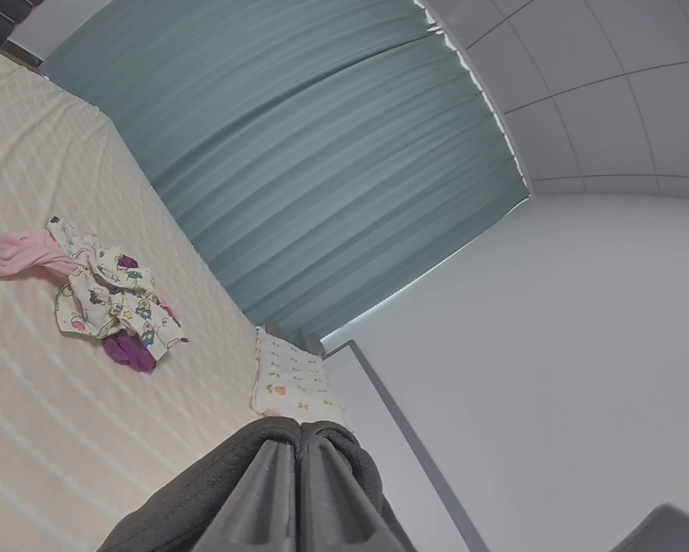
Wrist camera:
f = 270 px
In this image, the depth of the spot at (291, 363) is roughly 1.3 meters.
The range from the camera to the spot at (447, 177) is 2.0 meters.
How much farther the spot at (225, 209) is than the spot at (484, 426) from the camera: 0.9 meters.
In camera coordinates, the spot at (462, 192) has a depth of 2.0 meters.
